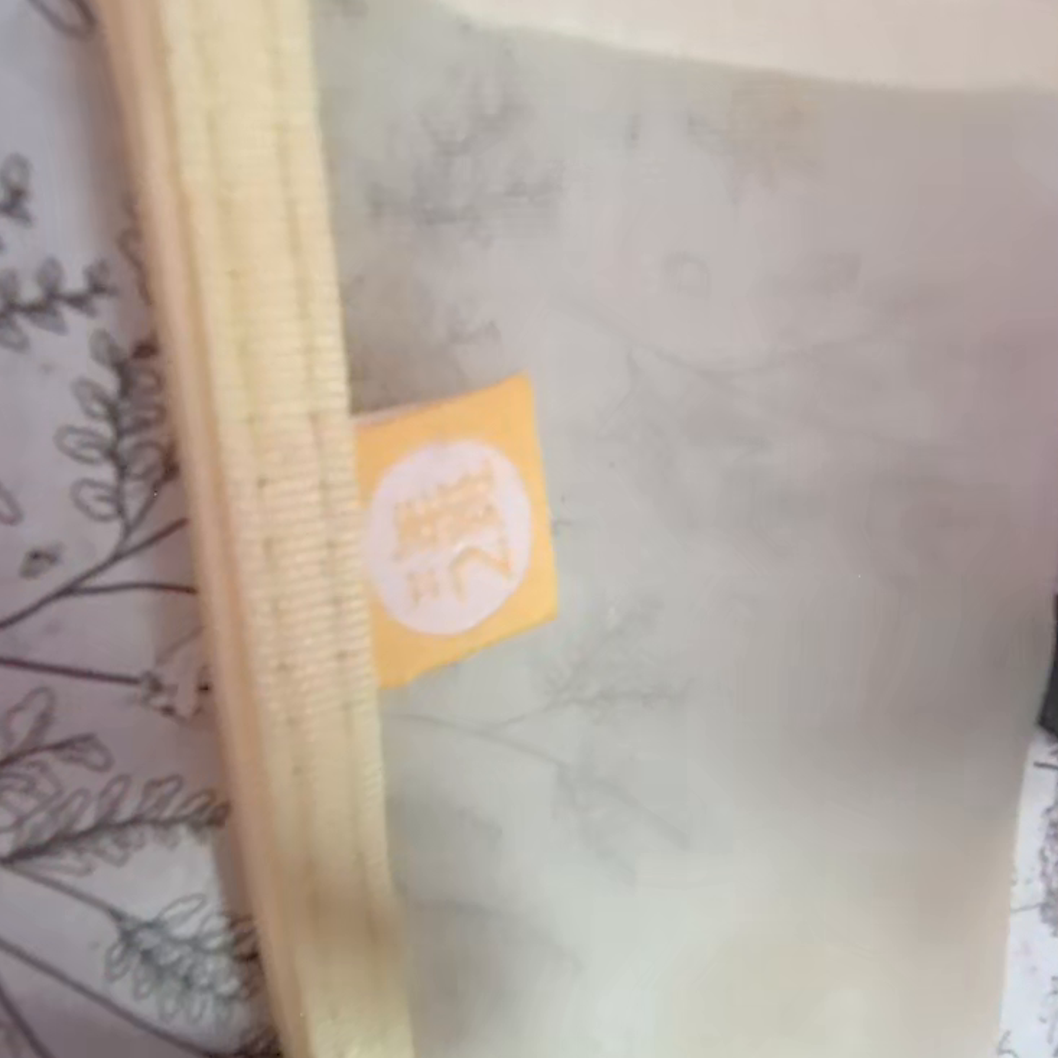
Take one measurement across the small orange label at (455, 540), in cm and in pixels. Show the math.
Physical size ≈ 2.1 cm
Edge pixels: (437, 401), (470, 653)
Size in pixels = √((470 - 437)² + (653 - 401)²) = 254 px
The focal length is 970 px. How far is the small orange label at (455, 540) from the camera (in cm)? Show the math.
Distance = focal length × physical size / size in pixels = 970 × 2.1 / 254 = 8.0 cm
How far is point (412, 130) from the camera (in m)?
0.078
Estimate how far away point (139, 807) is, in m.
0.080
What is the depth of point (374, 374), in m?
0.080
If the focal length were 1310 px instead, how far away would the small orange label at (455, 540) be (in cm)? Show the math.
Distance = focal length × physical size / size in pixels = 1310 × 2.1 / 254 = 10.8 cm
